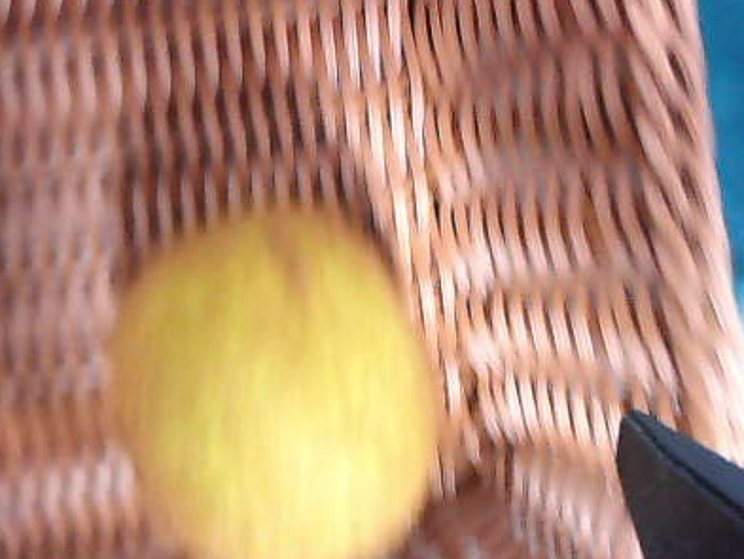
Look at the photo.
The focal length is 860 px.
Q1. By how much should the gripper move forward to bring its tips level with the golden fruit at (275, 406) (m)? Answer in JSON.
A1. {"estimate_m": 0.022}

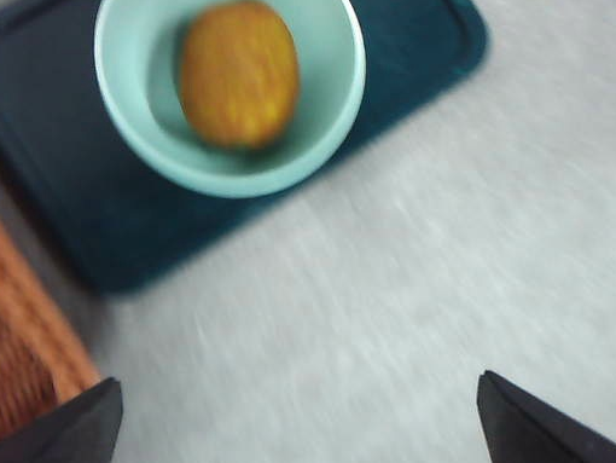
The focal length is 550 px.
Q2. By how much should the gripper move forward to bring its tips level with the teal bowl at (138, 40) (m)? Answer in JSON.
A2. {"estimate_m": 0.183}

